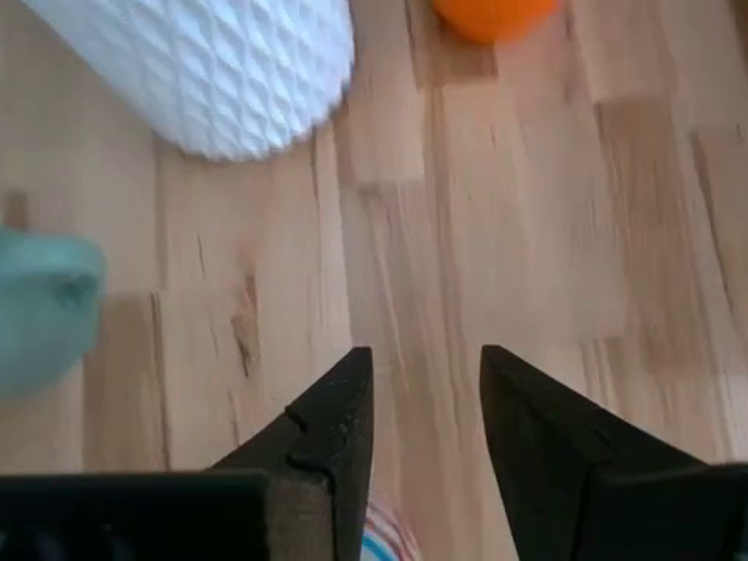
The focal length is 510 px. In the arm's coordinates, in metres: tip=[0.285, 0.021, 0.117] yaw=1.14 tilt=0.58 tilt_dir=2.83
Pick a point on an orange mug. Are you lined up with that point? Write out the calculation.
Orange mug: at (486, 28)
Spot straight below the gripper: (428, 382)
Offset right in the image ≈ 0.032 m
Offset up in the image ≈ 0.171 m
Image right, in the arm's axes = (cos(yaw), sin(yaw)) = (cos(1.14), sin(1.14)) = (0.418, 0.909)
Image up, in the arm's axes = (-sin(yaw), cos(yaw)) = (-0.909, 0.418)
Move = offset right · image right + offset up · image up = 0.032 · (0.418, 0.909) + 0.171 · (-0.909, 0.418) = (-0.142, 0.101) m
Target = tip + move = (0.285, 0.021) + (-0.142, 0.101) = (0.143, 0.122) m
Distance to move = √((-0.142)² + 0.101²) = 0.174 m
Lined up (within 0.02 m)? 0.174 ≥ 0.02, so no
